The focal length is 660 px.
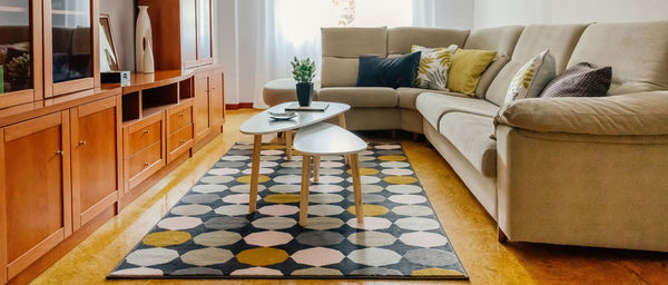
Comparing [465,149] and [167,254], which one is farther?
[465,149]

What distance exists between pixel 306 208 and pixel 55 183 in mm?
972

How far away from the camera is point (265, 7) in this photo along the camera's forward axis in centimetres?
686

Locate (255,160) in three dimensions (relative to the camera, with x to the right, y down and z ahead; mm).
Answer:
(-351, 82, 2947)

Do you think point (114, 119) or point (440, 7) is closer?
point (114, 119)

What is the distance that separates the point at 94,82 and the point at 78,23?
26 centimetres

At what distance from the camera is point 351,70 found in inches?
210

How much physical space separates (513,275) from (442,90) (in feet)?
9.59

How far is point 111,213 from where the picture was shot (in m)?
2.88

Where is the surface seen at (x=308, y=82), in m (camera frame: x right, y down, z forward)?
(-0.14, -0.34, 3.72)

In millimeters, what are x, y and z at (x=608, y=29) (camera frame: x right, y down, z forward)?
(1309, -539, 3143)

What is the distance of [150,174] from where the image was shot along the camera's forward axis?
3402 millimetres

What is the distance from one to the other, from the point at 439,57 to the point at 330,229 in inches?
109

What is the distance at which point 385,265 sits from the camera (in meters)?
2.26

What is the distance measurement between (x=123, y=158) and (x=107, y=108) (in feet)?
1.05

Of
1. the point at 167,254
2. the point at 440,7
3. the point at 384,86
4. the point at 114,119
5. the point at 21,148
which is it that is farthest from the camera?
the point at 440,7

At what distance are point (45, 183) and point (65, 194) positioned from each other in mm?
162

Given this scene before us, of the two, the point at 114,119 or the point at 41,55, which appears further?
the point at 114,119

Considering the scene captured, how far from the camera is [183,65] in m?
4.65

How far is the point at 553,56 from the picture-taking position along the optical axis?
11.8 ft

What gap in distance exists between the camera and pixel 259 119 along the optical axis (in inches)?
129

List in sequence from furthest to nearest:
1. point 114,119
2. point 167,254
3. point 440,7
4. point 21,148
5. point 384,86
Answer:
point 440,7 → point 384,86 → point 114,119 → point 167,254 → point 21,148

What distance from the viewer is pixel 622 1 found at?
12.3 ft
